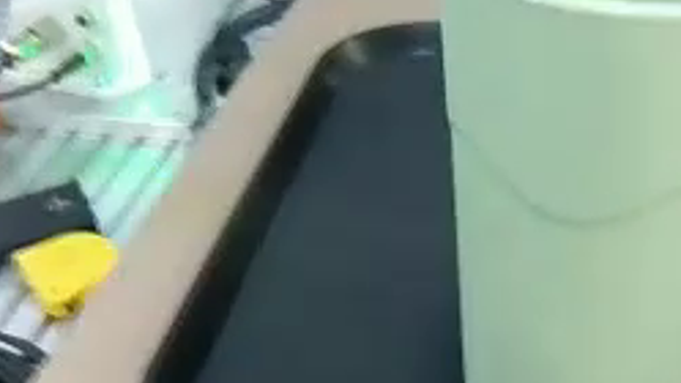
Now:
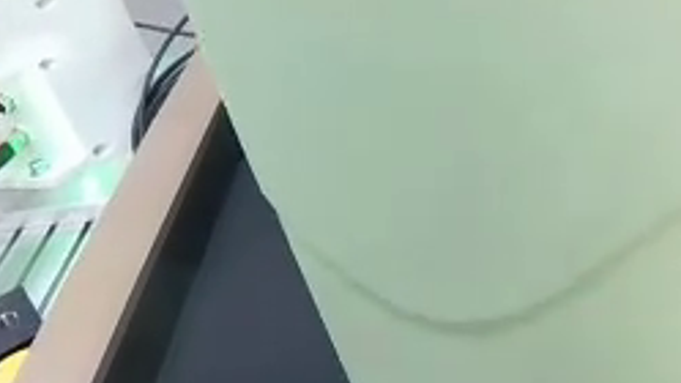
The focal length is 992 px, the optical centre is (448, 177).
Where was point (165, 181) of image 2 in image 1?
[264, 114]
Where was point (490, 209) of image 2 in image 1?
[607, 156]
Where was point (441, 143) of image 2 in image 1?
[593, 115]
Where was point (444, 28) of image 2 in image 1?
[614, 56]
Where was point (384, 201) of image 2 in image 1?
[550, 140]
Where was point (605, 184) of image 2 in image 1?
[670, 156]
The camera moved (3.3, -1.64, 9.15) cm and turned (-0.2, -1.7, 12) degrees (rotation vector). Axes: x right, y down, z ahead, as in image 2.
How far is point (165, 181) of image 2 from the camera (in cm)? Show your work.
In image 1: (264, 114)
Lens distortion: too large to triangulate
Estimated depth ≈ 38.3 cm
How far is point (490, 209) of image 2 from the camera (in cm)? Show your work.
In image 1: (607, 156)
Lens distortion: small
Corrected for the turn = (607, 156) rotated by (0.2, 1.7, -12) degrees = (629, 117)
Parallax in x = 629 - 490 = 139 px
Pixels from centre = 629 - 448 = 181 px
Depth = (focal length * move right - pixels from centre * move ahead) / parallax = (992 * 3.3 - 181 * 9.15) / 139 = (3273.6 - 1656.15) / 139 = 1617.45 / 139 = 11.6 cm
